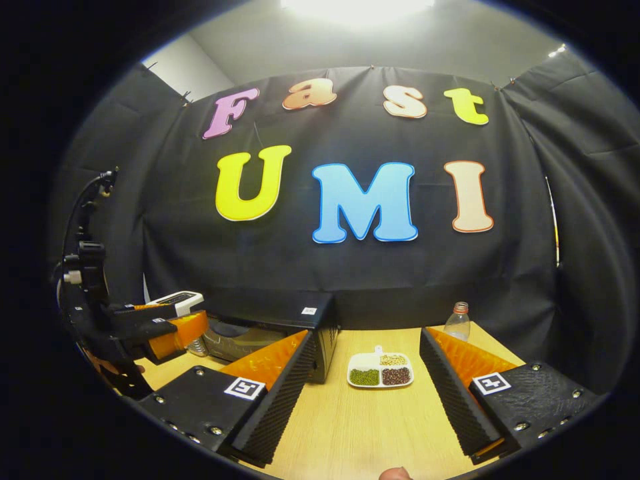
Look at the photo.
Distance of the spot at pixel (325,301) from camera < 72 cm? Yes.
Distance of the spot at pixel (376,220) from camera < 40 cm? No.
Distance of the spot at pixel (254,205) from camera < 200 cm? Yes.
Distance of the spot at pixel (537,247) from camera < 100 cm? Yes.
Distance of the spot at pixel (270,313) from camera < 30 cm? No.
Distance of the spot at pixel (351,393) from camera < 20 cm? No.
